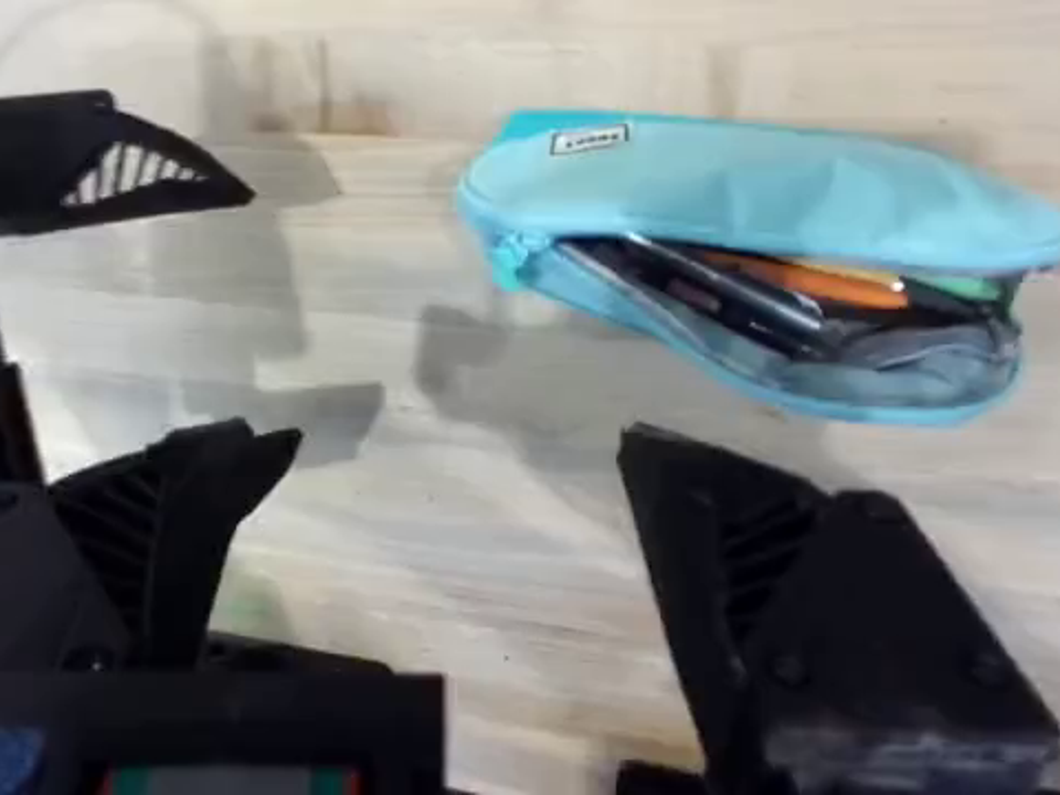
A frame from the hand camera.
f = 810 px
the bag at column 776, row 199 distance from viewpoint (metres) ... 0.29
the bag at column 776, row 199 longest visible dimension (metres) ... 0.22
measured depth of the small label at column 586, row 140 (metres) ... 0.33
